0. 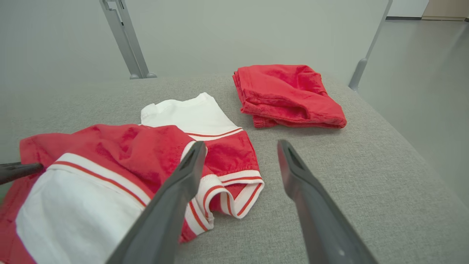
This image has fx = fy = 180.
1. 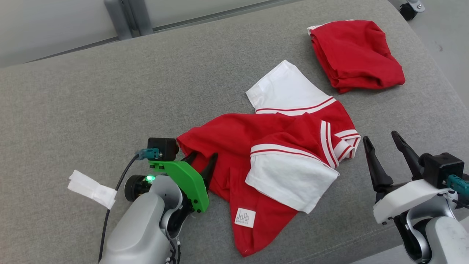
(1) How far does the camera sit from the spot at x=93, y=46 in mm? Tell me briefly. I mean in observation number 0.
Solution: The z-distance from the camera to the spot at x=93, y=46 is 647mm.
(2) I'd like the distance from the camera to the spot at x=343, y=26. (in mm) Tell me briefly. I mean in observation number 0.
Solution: The estimated depth of the spot at x=343, y=26 from the camera is 700mm.
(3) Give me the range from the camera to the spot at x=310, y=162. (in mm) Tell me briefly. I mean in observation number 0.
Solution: The spot at x=310, y=162 has a depth from the camera of 234mm.
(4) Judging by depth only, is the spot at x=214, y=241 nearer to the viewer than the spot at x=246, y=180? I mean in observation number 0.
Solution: yes
